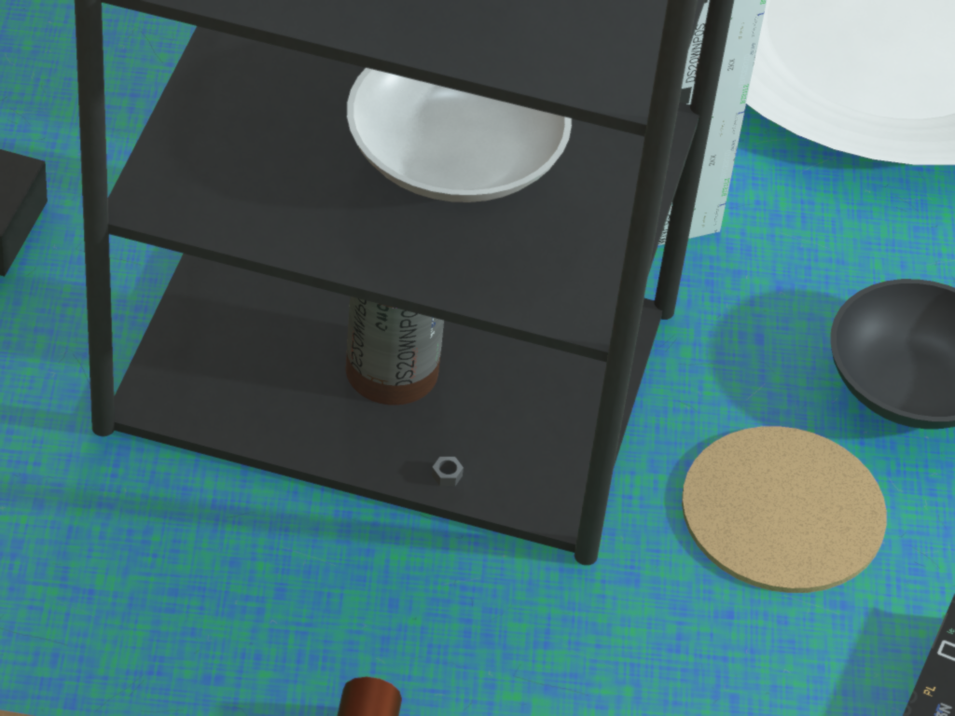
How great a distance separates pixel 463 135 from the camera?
1.311m

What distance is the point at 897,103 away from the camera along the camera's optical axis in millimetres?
1560

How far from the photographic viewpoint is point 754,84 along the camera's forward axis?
1.545 meters

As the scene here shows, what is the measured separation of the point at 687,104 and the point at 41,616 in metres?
0.385

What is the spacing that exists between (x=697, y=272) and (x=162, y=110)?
0.312m

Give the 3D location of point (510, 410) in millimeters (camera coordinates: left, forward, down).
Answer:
(-16, 1390, 26)

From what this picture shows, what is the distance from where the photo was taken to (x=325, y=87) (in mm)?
1331

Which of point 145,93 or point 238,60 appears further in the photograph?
point 145,93

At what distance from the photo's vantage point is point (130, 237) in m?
1.265

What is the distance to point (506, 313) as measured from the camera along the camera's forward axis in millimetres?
1245

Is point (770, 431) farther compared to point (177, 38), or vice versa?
point (177, 38)

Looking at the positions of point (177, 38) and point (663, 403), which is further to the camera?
point (177, 38)

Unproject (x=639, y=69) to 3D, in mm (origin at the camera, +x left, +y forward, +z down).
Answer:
(-66, 1152, -117)

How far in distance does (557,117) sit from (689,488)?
198 mm

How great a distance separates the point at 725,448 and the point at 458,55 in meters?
0.319

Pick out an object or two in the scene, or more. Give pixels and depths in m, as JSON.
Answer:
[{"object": "coaster", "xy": [783, 509], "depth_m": 1.366}, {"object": "bowl", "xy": [900, 351], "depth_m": 1.439}]

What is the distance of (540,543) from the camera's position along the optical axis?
134.5 cm

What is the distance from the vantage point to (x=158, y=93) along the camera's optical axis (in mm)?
1527
